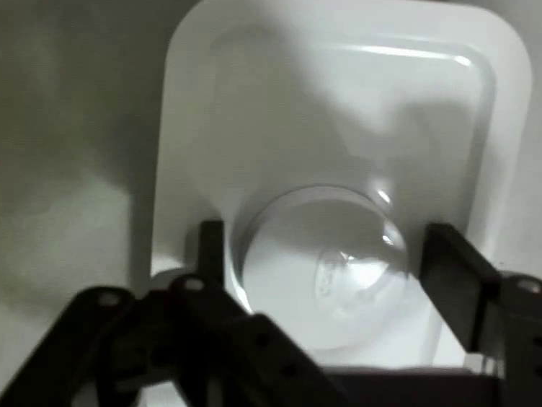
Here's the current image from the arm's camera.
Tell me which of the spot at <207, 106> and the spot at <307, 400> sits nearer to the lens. spot at <307, 400>
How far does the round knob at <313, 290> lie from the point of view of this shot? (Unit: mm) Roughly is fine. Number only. 175
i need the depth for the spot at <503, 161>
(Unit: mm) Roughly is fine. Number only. 177
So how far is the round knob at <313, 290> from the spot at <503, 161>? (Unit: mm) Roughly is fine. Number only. 75
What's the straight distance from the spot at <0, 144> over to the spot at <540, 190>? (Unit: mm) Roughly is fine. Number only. 194
